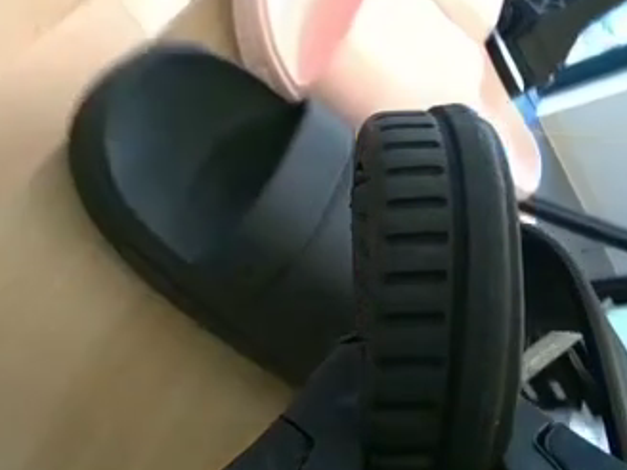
Of the spot at x=410, y=316 and the spot at x=224, y=14, the more distant from the viewpoint is the spot at x=224, y=14.
Of the spot at x=494, y=432 and the spot at x=46, y=161, the more distant from the viewpoint is the spot at x=46, y=161.
The estimated depth of the spot at x=27, y=213 from the camera is 7 inches.
The spot at x=64, y=413 sits 7 inches from the camera.
Looking through the camera, the spot at x=304, y=172 is about 8 inches away.
